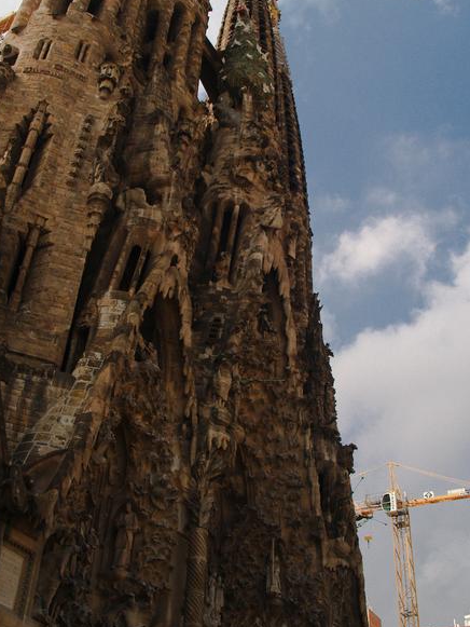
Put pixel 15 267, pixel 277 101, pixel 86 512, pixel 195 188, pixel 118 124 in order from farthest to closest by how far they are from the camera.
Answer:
pixel 277 101, pixel 195 188, pixel 118 124, pixel 15 267, pixel 86 512

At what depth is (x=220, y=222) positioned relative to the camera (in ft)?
84.0

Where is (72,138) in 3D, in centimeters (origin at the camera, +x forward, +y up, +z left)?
(1898, 406, 377)

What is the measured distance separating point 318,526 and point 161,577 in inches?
324

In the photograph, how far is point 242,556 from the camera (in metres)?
20.0

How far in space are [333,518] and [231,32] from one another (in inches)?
961

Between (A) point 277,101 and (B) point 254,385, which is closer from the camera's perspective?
(B) point 254,385

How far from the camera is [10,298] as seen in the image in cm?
1586

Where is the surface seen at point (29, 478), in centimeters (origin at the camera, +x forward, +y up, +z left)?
(1222, -242, 302)

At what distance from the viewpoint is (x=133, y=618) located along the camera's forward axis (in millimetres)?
14687

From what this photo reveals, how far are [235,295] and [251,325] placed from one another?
1.04 meters

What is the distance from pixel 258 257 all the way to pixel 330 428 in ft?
23.9

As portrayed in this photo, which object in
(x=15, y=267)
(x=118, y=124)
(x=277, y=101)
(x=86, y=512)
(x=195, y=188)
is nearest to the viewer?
(x=86, y=512)

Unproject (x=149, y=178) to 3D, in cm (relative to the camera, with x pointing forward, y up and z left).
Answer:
(1976, 325, 207)

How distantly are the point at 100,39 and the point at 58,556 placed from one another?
15.1 metres

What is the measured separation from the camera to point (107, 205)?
58.5ft

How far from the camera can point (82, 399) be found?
13.9m

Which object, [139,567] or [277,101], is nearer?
[139,567]

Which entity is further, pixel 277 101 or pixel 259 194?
pixel 277 101

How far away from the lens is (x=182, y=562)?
16.5 metres

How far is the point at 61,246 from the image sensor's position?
16810 mm

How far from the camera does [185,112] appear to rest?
86.3 feet

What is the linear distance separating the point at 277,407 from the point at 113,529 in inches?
335
